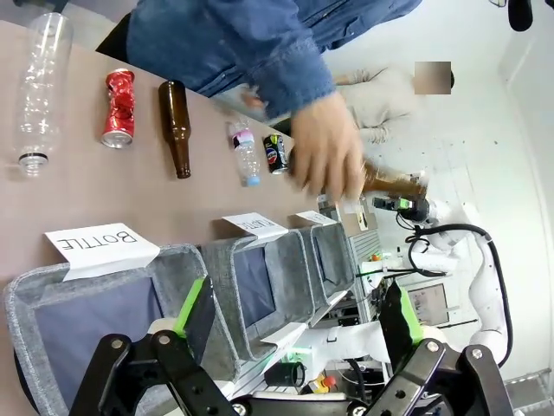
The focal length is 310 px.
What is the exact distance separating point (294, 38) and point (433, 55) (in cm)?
285.7

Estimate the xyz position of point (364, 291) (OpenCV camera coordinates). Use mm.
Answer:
(562, 505, 1914)

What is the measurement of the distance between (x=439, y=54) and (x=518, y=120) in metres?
1.178

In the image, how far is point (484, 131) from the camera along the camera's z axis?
9.052ft

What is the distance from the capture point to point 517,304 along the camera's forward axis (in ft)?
8.157

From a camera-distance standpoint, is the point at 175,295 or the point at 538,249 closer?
the point at 175,295

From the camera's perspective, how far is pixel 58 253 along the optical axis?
1.121ft

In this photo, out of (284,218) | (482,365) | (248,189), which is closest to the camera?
(482,365)

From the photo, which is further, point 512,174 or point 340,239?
point 512,174

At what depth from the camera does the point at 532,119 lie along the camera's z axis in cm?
235.3

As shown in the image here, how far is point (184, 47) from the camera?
0.575 m

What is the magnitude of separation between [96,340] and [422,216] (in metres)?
0.855

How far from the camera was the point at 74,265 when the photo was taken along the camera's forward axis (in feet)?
0.943

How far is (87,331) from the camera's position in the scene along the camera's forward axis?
1.141 ft

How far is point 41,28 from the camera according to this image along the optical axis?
0.336 m

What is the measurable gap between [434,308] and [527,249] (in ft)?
4.172

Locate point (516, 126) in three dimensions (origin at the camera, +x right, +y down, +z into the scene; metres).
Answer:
(2.566, -0.916, 2.580)

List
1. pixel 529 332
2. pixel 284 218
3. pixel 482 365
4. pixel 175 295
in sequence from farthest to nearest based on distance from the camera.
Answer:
pixel 529 332
pixel 284 218
pixel 175 295
pixel 482 365

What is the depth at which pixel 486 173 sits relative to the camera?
2.744 m

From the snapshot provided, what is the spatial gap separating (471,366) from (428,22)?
2817mm

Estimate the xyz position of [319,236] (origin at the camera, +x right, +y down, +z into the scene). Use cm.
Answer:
(14.7, 8.1, 107.0)

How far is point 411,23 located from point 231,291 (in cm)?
258.8
